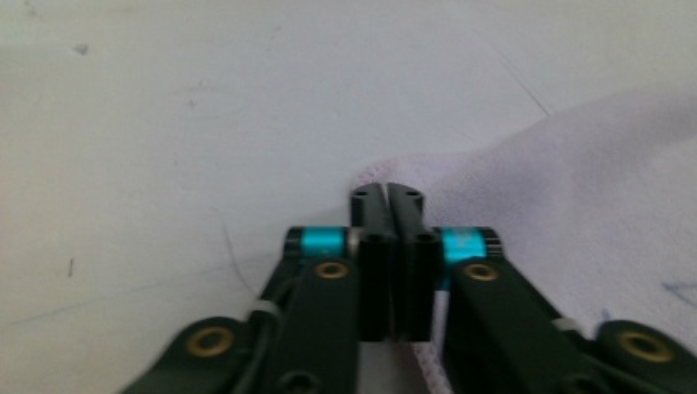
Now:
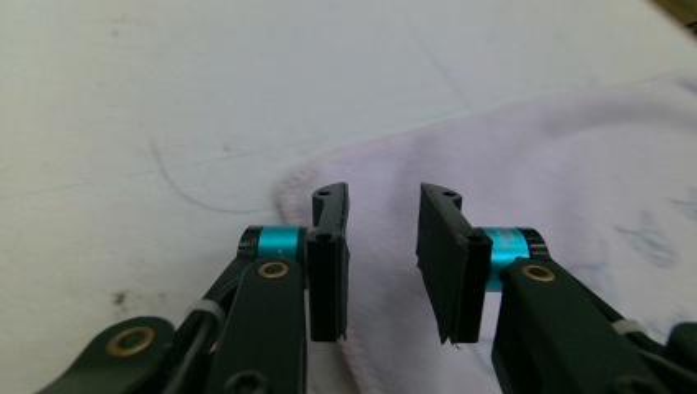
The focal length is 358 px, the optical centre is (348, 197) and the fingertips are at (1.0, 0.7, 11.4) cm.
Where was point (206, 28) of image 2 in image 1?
[280, 87]
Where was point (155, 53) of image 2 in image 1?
[229, 121]
